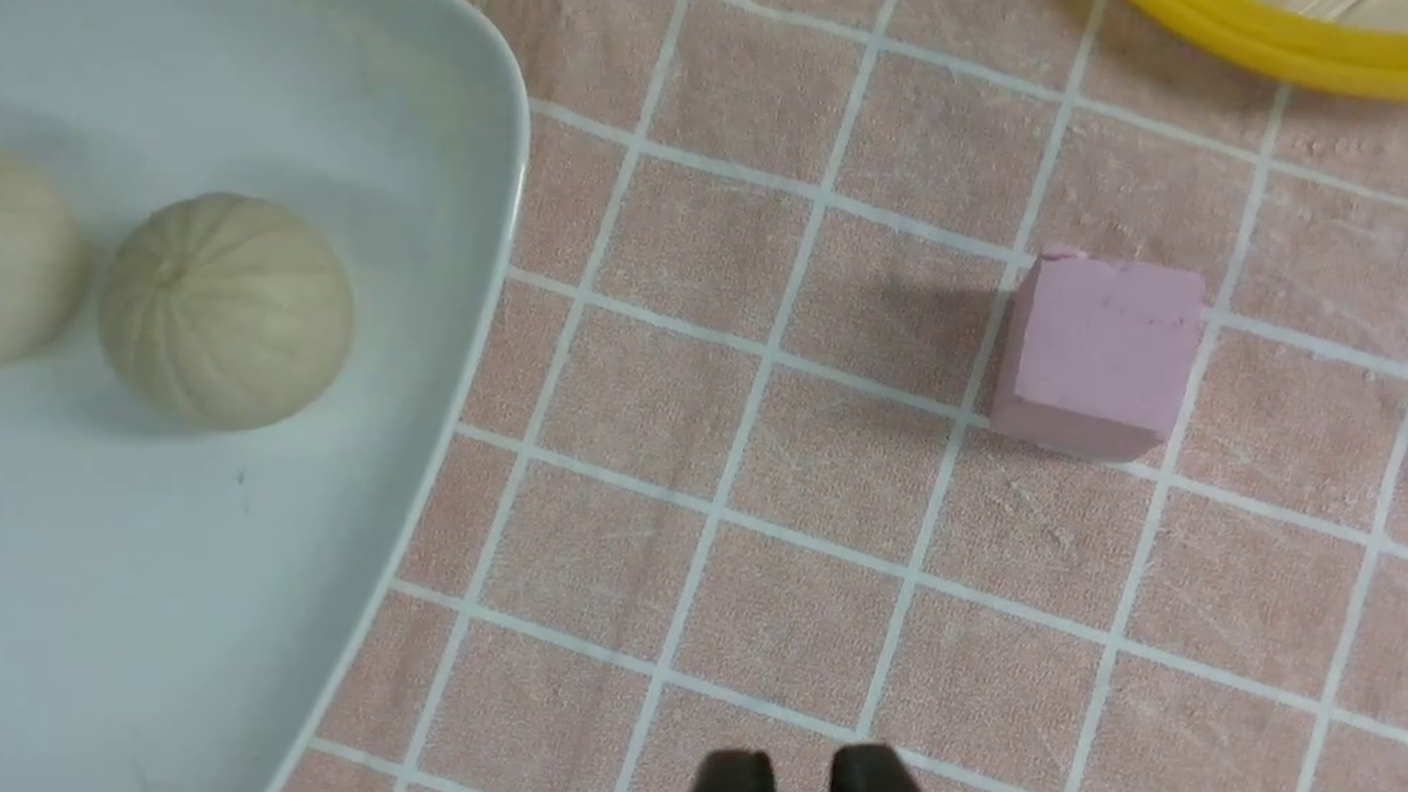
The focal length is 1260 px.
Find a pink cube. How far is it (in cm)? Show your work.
Position in the image: (1095, 352)
Opposite edges: (1077, 458), (1115, 262)
Apparent span = sqrt((1115 - 1077)^2 + (458 - 262)^2) = 200 px
Physical span ≈ 4.5 cm
Depth = focal length * physical span / apparent span = 1260 * 4.5 / 200 = 28.4 cm
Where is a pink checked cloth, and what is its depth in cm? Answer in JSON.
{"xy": [1290, 620], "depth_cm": 29.0}
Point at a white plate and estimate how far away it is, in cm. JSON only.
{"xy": [106, 661], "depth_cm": 29.0}
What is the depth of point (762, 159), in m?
0.309
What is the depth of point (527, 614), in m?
0.298
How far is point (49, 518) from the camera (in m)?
0.296
